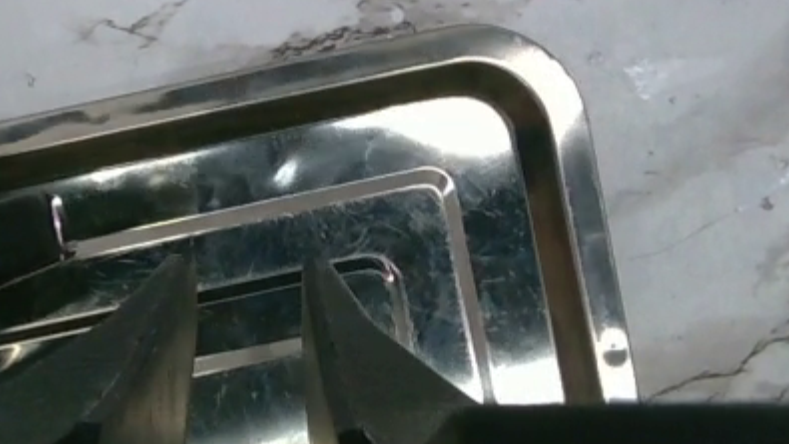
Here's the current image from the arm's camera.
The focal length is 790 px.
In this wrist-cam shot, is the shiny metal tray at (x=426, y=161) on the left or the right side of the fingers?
Right

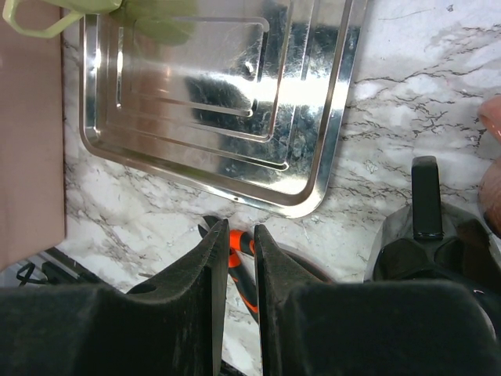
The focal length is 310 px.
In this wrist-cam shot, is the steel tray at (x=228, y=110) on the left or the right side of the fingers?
Left

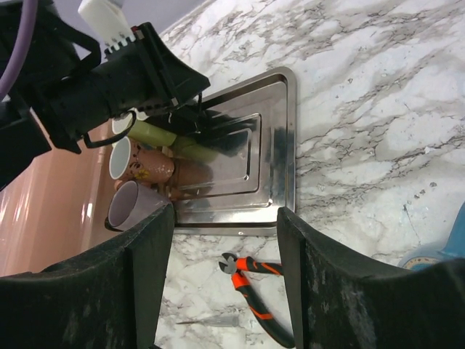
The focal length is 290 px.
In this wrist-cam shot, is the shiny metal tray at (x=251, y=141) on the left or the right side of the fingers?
Right

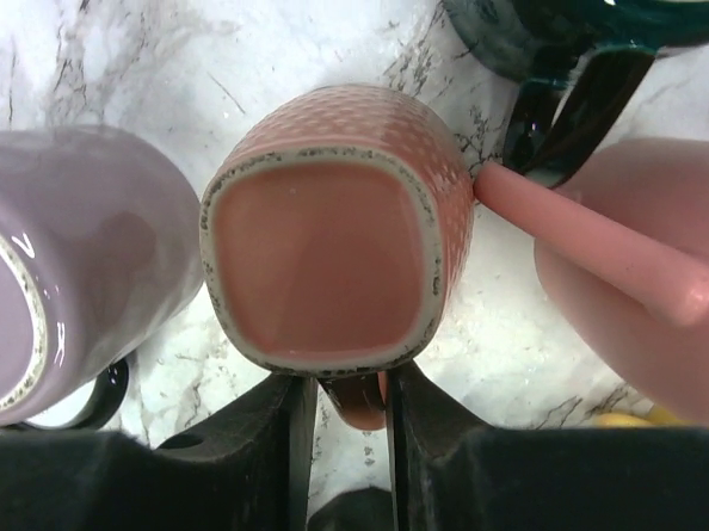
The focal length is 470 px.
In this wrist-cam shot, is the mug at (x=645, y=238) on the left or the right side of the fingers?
Right

